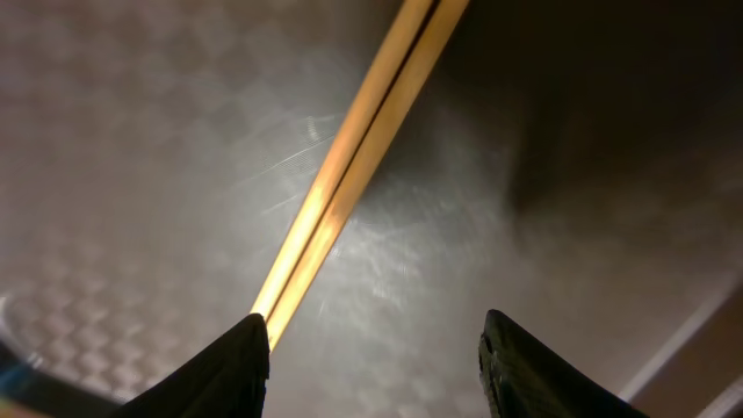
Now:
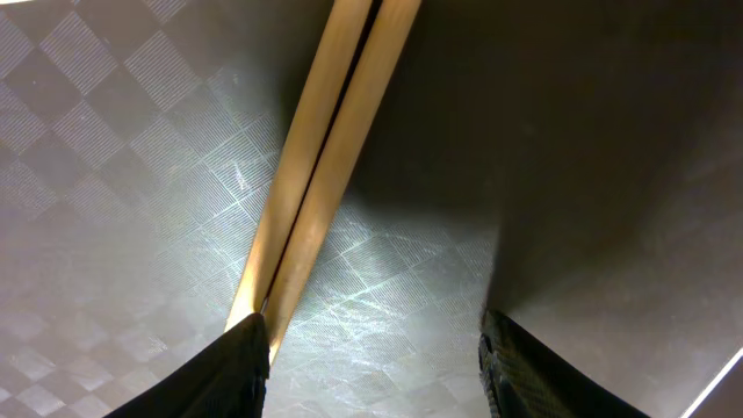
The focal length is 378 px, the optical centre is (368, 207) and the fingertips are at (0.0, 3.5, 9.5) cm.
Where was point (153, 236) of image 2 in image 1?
[238, 169]
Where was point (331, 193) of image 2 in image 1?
[378, 148]
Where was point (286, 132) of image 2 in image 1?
[354, 97]
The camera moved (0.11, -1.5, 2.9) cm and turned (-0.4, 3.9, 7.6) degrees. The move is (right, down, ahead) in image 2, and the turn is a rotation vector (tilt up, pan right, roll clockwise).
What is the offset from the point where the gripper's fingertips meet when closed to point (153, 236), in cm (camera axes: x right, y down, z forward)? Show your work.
Same point in image 1: (238, 169)
Lens distortion: small
Without the rotation = (238, 169) rotated by (0.4, -3.9, -7.6) degrees = (204, 185)
Disparity in x = 204 - 153 = 51 px
Pixels from centre = 204 - 368 = -164 px
Depth = (focal length * move right - pixels from centre * move ahead) / disparity = (378 * 0.11 - (-164) * 2.9) / 51 = (41.58 - (-475.6)) / 51 = 517.18 / 51 = 10.1 cm
Right of the camera = (x - centre x) * depth / focal length = (153 - 368) * 10.1 / 378 = -5.7 cm
Down from the camera = (y - centre y) * depth / focal length = (236 - 207) * 10.1 / 378 = 0.8 cm
Offset = (right, down, depth) - fingertips = (-5.7, 0.8, 10.1) - (0.0, 3.5, 9.5) = (-5.7, -2.7, 0.6) cm
Would the fingertips close on that exact spot? no
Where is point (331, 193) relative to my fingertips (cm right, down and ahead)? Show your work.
Same point in image 1: (378, 148)
Lens distortion: small
Without the rotation = (378, 148) rotated by (0.4, -3.9, -7.6) degrees = (344, 146)
Disparity in y = 146 - 193 = -47 px
Pixels from centre = 146 - 207 = -61 px
Depth = (focal length * move down - pixels from centre * move ahead) / disparity = (378 * (-1.5) - (-61) * 2.9) / (-47) = (-567 - (-176.9)) / (-47) = -390.1 / (-47) = 8.3 cm
Right of the camera = (x - centre x) * depth / focal length = (331 - 368) * 8.3 / 378 = -0.8 cm
Down from the camera = (y - centre y) * depth / focal length = (193 - 207) * 8.3 / 378 = -0.3 cm
Offset = (right, down, depth) - fingertips = (-0.8, -0.3, 8.3) - (0.0, 3.5, 9.5) = (-0.8, -3.8, -1.2) cm
Would the fingertips close on that exact spot? no
